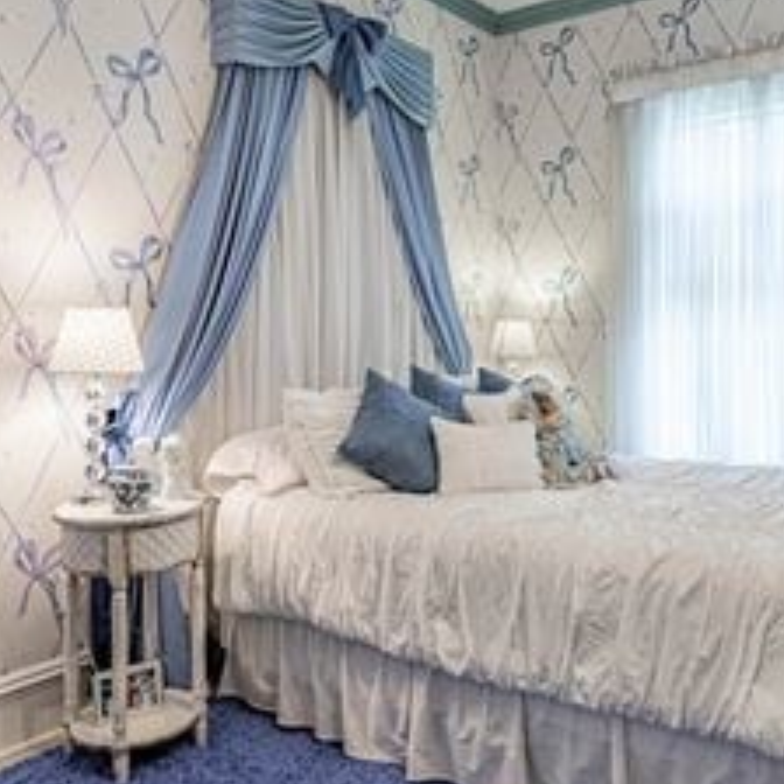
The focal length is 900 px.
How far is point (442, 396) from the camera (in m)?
3.458
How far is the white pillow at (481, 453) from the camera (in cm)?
305.3
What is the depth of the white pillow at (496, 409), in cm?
329.7
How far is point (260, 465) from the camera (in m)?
3.074
